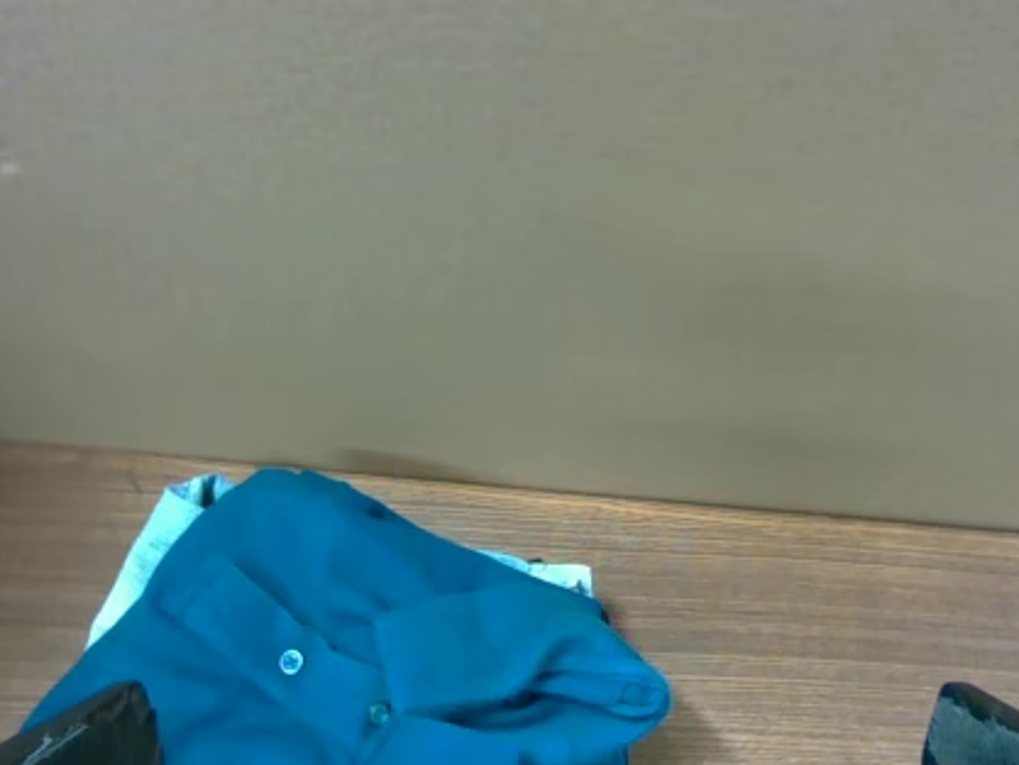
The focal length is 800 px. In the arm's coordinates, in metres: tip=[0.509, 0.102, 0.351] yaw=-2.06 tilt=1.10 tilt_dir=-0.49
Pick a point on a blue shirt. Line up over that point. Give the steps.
Blue shirt: at (409, 697)
Going straight down, the gripper lands: below the picture
Offset right in the picture ≈ -0.059 m
Offset up in the picture ≈ 0.088 m
Picture right, in the arm's axes = (cos(yaw), sin(yaw)) = (cos(-2.06), sin(-2.06)) = (-0.470, -0.883)
Picture up, in the arm's axes = (-sin(yaw), cos(yaw)) = (0.883, -0.470)
Move = offset right · picture right + offset up · picture up = -0.059 · (-0.470, -0.883) + 0.088 · (0.883, -0.470) = (0.105, 0.011) m
Goal = tip + move = (0.509, 0.102) + (0.105, 0.011) = (0.614, 0.113) m
Distance to move = √(0.105² + 0.011²) = 0.106 m
Lined up before the move (within 0.02 m)? 0.106 ≥ 0.02, so no
